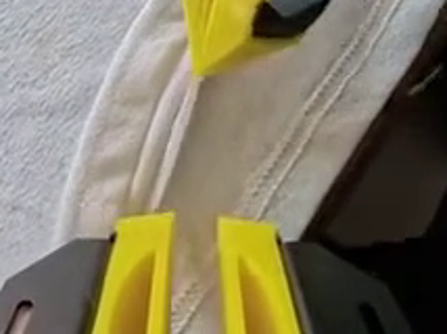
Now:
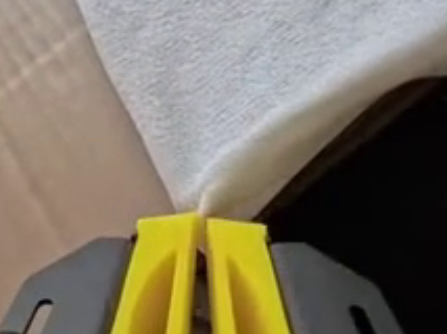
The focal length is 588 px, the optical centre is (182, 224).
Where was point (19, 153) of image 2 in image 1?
out of view
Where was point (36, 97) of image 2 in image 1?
out of view
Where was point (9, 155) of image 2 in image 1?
out of view
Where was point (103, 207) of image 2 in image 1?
out of view
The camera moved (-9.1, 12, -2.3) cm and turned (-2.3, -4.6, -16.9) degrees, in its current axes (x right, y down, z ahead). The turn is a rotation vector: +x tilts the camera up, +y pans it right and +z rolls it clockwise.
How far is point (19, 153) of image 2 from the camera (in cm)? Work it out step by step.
Same point in image 1: out of view, so can't triangulate
Estimated depth ≈ 30.9 cm
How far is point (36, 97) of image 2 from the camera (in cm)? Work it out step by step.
Same point in image 1: out of view, so can't triangulate
Estimated depth ≈ 31.9 cm
